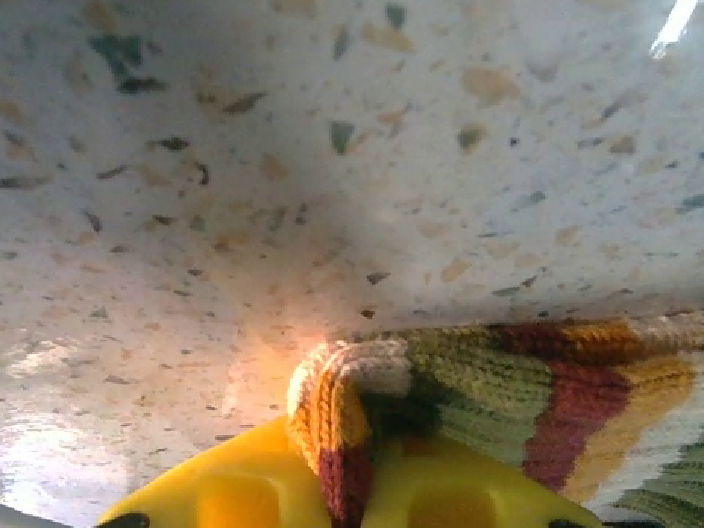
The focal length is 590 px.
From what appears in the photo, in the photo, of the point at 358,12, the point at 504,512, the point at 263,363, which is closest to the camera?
the point at 358,12

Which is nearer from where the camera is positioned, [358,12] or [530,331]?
[358,12]

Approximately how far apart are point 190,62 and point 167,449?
9.5cm

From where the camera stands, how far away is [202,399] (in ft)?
0.315

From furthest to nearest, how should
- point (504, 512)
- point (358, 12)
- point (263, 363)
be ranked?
point (263, 363)
point (504, 512)
point (358, 12)

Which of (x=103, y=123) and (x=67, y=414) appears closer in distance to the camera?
(x=103, y=123)

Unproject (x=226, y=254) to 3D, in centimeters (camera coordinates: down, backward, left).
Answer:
(-0.1, -6.2, 1.3)

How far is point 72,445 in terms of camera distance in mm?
111

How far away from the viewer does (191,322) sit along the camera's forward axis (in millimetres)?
74

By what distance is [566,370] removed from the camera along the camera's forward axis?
7.8 centimetres

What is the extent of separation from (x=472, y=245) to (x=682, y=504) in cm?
11.3

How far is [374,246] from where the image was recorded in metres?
0.063

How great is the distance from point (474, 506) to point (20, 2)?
0.218 ft

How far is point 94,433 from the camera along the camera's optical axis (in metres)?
0.106

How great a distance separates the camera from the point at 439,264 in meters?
0.067

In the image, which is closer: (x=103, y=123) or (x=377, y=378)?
(x=103, y=123)

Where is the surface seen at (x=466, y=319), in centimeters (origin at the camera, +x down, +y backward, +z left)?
(0.7, -7.8, -1.5)

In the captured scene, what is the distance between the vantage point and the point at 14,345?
0.249 feet

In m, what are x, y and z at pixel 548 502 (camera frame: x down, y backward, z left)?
(0.026, -0.066, -0.021)

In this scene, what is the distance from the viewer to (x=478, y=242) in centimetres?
6.3

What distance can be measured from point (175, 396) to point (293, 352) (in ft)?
0.080
